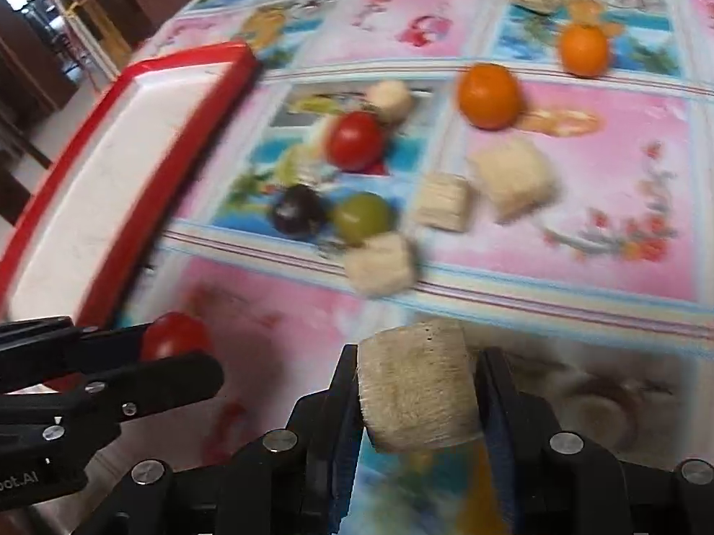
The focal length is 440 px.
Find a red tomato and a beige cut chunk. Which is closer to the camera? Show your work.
Red tomato: pixel (355, 143), depth ≈ 22.0 cm
Beige cut chunk: pixel (415, 374), depth ≈ 10.0 cm
Compare the depths: 10.0 < 22.0
Closer to the camera: beige cut chunk
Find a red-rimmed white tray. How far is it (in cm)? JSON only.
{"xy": [82, 234], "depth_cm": 28.6}
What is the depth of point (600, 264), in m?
0.18
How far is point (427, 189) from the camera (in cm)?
19.2
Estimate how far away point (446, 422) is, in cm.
9.6
